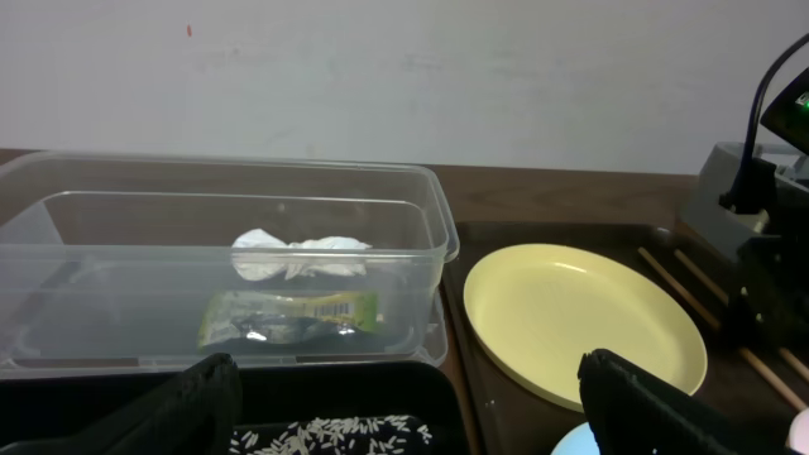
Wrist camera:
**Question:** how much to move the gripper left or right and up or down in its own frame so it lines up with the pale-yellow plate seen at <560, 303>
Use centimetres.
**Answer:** Move 13.4 centimetres to the right and 14.7 centimetres down.

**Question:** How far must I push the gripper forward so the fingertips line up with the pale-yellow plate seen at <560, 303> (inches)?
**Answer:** 8.9 inches.

